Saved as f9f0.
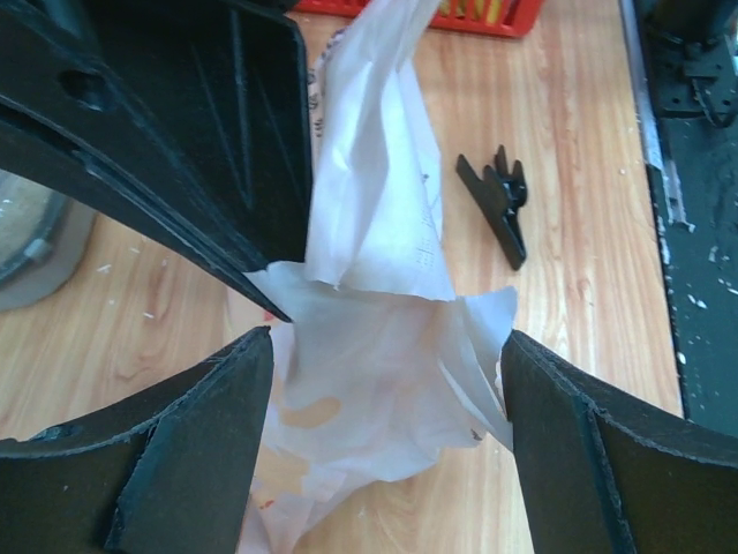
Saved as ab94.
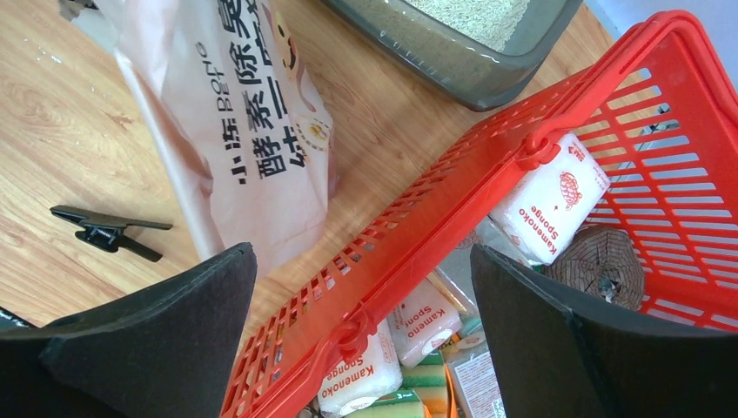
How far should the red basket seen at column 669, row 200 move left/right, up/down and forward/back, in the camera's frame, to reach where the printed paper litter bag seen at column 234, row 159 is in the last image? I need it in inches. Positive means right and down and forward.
[-13.8, -0.8, -5.5]
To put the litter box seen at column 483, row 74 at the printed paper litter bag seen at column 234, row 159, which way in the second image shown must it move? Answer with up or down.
down
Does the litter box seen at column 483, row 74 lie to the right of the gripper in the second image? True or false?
True.
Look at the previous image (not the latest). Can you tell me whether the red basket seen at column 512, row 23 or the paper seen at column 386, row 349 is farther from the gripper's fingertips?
red basket
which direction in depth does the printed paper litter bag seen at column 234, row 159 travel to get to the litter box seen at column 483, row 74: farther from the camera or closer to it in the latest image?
farther
